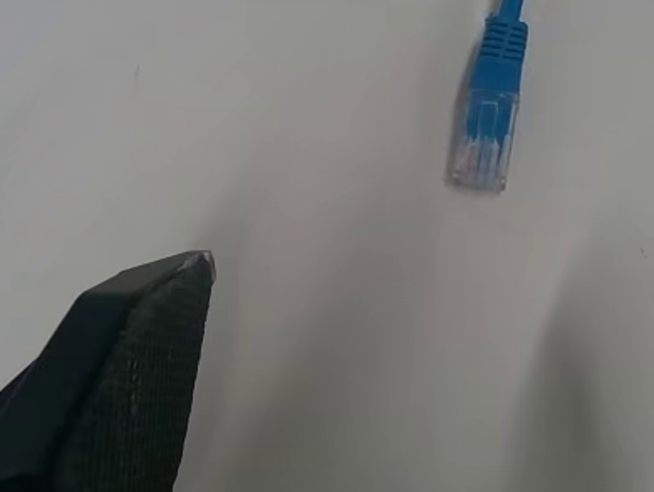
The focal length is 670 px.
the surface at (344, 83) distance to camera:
6.1 in
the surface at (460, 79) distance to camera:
6.1 in
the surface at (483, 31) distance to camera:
6.3 in
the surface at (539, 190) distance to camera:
5.7 in
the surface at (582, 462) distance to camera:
4.9 in
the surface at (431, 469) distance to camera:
4.9 in
